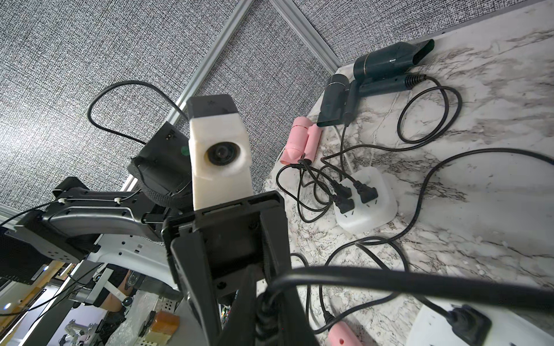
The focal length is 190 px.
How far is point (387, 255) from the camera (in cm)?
28.8
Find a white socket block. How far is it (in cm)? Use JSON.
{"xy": [370, 215], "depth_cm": 30.7}
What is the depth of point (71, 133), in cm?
60.9
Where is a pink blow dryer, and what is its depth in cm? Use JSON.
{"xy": [304, 136], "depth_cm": 59.7}
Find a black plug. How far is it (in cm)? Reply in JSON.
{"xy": [343, 191], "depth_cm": 35.2}
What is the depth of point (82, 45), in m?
0.573
